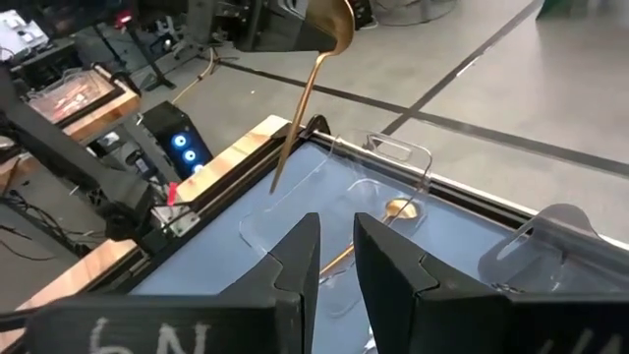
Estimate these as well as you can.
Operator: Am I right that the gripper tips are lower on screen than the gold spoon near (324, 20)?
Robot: yes
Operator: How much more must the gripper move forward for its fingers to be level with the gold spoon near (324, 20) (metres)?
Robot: 0.214 m
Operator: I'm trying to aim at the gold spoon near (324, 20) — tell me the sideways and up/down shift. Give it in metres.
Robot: 0.000 m left / 0.084 m up
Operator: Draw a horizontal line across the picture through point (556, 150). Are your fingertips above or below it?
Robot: below
